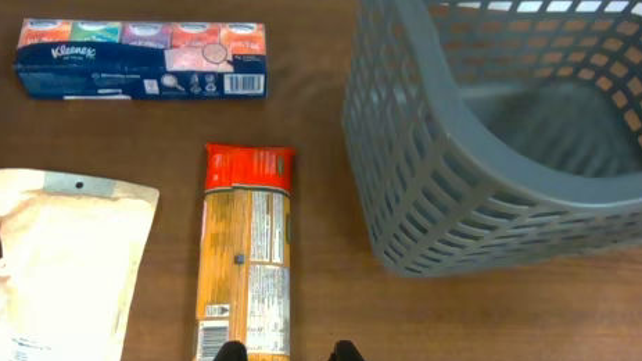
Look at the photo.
I'm checking: the basket near (528,192) further than 0.15 meters from the camera? Yes or no? Yes
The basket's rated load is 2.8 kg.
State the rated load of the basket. The basket's rated load is 2.8 kg.
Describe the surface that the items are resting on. A brown wooden surface.
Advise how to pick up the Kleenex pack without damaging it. Grip it gently, without squeezing hard.
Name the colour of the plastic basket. Grey.
What's the 3D distance the tissue pack near (142,72) to the basket near (528,192)? No need to be exact. 0.43 meters
